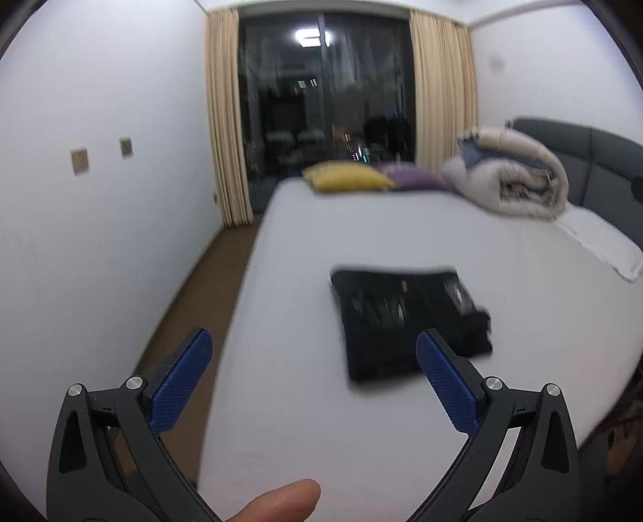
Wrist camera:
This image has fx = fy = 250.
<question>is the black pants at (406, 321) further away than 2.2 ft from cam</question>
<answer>Nope.</answer>
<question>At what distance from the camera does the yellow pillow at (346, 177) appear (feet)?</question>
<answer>4.0 ft.</answer>
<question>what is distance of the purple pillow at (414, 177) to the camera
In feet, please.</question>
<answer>4.2 ft.</answer>
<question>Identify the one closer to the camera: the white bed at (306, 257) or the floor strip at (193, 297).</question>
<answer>The white bed.</answer>
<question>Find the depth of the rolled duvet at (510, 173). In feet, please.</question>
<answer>3.0 ft.</answer>
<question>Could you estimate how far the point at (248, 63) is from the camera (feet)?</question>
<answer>6.4 ft.</answer>
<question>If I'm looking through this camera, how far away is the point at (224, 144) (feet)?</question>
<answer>6.0 ft.</answer>
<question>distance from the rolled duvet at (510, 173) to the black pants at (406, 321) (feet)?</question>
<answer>3.7 ft.</answer>
